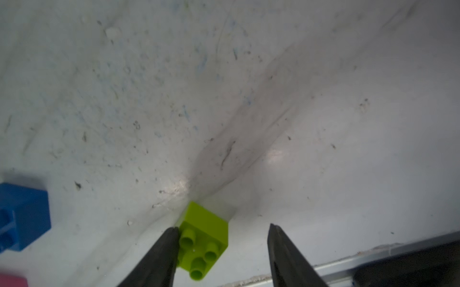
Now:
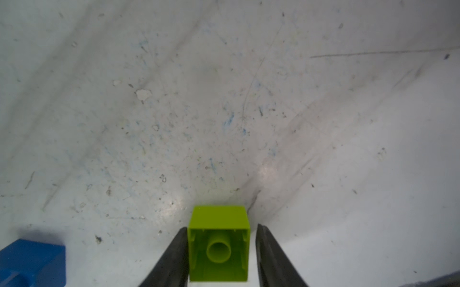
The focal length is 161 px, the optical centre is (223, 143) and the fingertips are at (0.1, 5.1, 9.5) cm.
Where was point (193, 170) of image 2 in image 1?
[166, 118]
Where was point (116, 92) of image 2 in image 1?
[84, 29]
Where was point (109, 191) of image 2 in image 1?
[85, 137]
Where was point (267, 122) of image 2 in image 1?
[241, 66]
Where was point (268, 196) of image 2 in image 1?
[243, 148]
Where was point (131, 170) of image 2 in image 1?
[105, 116]
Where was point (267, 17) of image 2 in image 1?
out of view
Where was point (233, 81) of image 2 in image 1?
[205, 18]
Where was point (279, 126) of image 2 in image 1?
[255, 71]
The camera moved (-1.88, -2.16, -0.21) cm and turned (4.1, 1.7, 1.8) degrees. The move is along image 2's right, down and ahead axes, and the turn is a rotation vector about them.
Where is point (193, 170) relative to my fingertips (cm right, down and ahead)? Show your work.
Same point in image 1: (166, 118)
Lens distortion: small, but non-square pixels can throw off triangulation
Estimated depth ≈ 9.8 cm
Right of the camera ≈ -1.9 cm
Down from the camera ≈ 1.5 cm
Offset = (right, down, depth) - fingertips = (-1.9, 1.5, 9.8) - (0.1, 5.1, 9.5) = (-2.0, -3.6, 0.3) cm
Is that point where the fingertips would close? no
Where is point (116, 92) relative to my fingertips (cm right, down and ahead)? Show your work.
Same point in image 1: (84, 29)
Lens distortion: small
With the camera's turn undone = (84, 29) rotated by (-4.1, -1.7, -1.8) degrees = (79, 47)
Disparity in y = 47 - 92 = -45 px
Pixels from centre = 47 - 143 = -96 px
Depth = (focal length · move down - pixels from centre · move ahead) / disparity = (161 · (-2.16) - (-96) · (-0.21)) / (-45) = (-347.76 - 20.16) / (-45) = -367.92 / (-45) = 8.2 cm
Right of the camera ≈ -5.5 cm
Down from the camera ≈ -2.4 cm
Offset = (right, down, depth) - fingertips = (-5.5, -2.4, 8.2) - (0.1, 5.1, 9.5) = (-5.6, -7.5, -1.3) cm
Is that point where the fingertips would close? no
